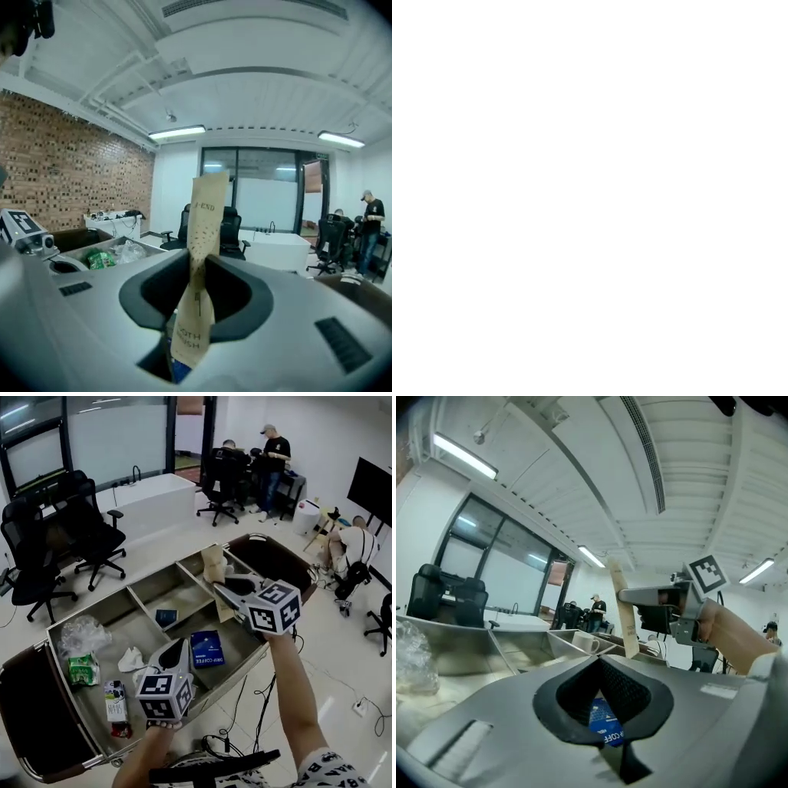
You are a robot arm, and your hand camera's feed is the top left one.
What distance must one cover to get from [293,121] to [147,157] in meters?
3.621

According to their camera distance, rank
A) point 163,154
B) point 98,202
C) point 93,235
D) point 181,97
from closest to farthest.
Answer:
point 93,235
point 181,97
point 98,202
point 163,154

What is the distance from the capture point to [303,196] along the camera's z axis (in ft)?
7.486

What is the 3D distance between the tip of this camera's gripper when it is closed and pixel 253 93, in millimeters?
2186

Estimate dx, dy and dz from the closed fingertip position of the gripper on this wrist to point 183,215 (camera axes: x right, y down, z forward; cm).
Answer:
(-23.6, 32.3, 207.4)

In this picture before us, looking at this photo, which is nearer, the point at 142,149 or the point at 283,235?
the point at 283,235

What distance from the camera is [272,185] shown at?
2549 mm

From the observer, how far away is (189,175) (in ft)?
9.591

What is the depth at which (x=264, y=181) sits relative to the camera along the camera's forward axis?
2.618m

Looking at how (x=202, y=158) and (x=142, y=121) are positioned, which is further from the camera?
(x=202, y=158)

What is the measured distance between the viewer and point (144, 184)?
120.08 inches

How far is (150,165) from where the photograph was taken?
3.179 m

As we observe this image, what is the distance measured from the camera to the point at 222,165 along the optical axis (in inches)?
116.42

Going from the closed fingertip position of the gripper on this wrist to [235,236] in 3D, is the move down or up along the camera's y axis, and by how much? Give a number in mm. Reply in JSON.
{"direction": "down", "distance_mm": 650}

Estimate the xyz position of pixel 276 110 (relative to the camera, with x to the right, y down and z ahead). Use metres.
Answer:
(1.444, -1.525, 1.519)

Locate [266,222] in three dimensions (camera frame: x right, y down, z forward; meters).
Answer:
(1.752, 0.665, 2.592)

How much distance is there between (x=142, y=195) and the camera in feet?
9.883

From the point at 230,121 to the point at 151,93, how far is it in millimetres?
1642

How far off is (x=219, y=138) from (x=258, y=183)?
145.2 centimetres

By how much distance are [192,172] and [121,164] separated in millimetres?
1715

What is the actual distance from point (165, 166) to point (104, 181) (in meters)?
1.667

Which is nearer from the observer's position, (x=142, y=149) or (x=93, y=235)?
(x=93, y=235)

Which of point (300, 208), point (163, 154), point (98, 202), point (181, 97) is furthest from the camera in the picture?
point (163, 154)

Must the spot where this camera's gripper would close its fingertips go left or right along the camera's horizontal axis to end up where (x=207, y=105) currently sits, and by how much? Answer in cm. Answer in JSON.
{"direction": "right", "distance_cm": 21.8}

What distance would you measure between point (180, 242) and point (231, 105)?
2.602 meters

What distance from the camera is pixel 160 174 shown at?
10.673 feet

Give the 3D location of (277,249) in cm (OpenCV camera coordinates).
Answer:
(148.5, 97.6, 174.0)
